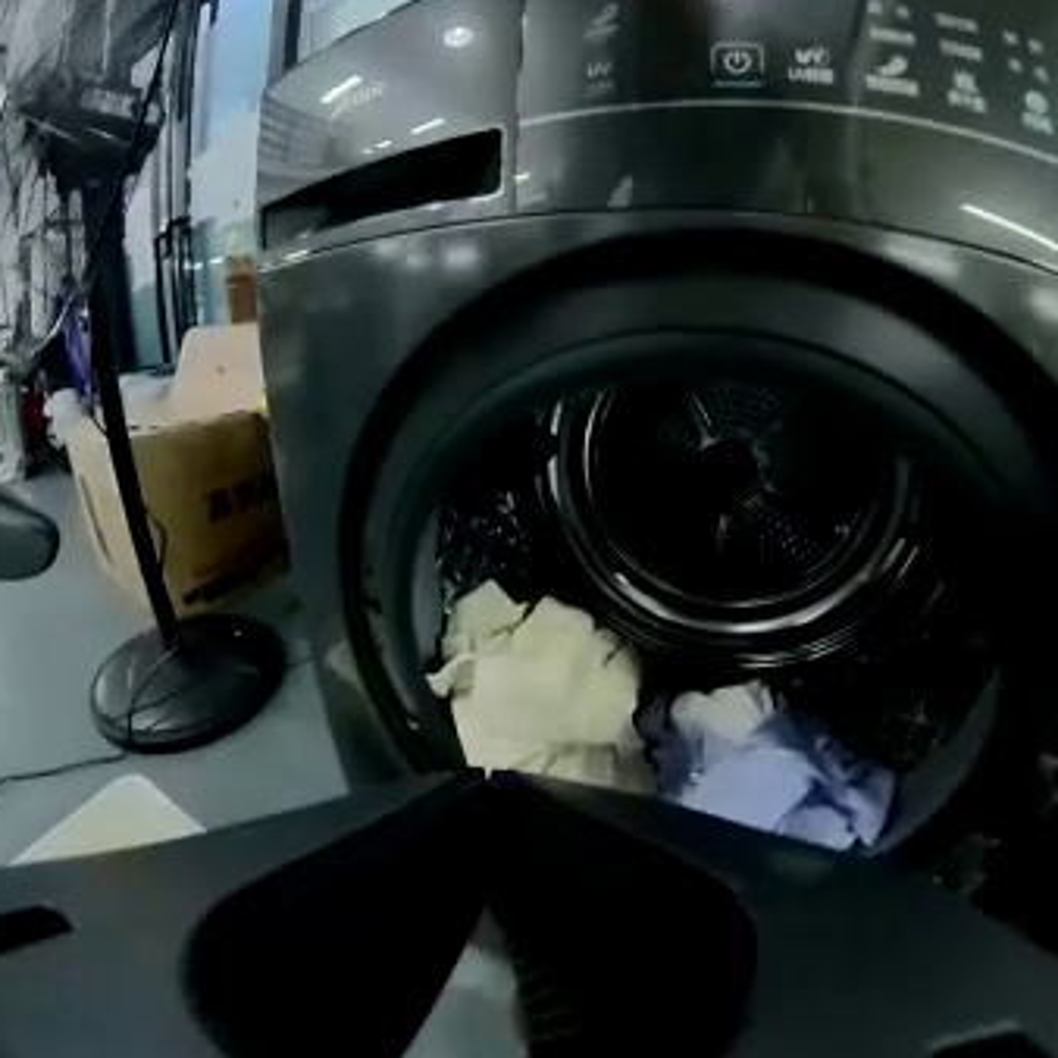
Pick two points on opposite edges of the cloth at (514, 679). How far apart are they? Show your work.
Physical size ~ 14.3 cm
Edges: (441, 668), (636, 699)
Apparent size = sqrt((636 - 441)**2 + (699 - 668)**2) = 197 px
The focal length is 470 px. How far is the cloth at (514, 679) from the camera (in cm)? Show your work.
Distance from the camera = focal length * physical size / apparent size = 470 * 14.3 / 197 = 34.1 cm
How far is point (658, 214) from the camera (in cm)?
14.3
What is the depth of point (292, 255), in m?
0.244
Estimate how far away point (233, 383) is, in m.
1.165
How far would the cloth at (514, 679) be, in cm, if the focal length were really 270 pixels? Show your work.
Distance from the camera = focal length * physical size / apparent size = 270 * 14.3 / 197 = 19.6 cm
